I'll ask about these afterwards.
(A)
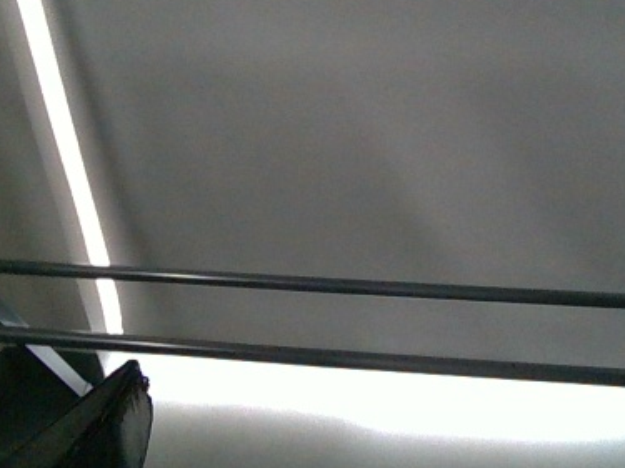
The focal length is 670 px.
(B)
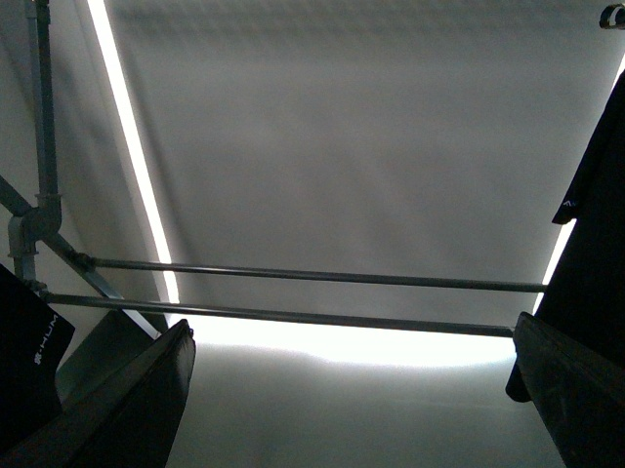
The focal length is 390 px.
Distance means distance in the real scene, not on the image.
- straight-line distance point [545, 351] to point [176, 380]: 0.08 metres
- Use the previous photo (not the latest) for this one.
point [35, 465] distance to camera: 0.08 metres
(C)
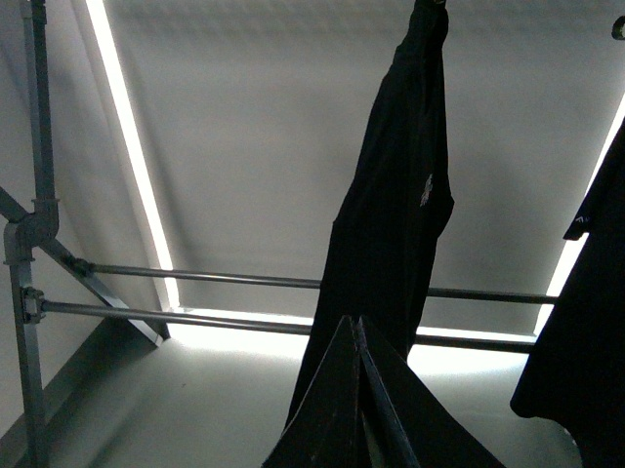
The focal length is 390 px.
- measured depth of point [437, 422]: 0.06 metres
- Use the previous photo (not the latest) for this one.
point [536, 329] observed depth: 0.09 metres
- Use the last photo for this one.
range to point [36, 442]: 1.03 metres
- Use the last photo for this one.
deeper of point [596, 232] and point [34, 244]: point [34, 244]
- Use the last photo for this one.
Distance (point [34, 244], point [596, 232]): 1.19 metres
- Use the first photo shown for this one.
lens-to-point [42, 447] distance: 0.08 metres
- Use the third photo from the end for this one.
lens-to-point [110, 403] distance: 0.09 metres
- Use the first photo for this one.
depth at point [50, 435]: 0.08 metres
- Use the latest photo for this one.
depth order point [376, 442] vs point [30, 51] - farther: point [30, 51]
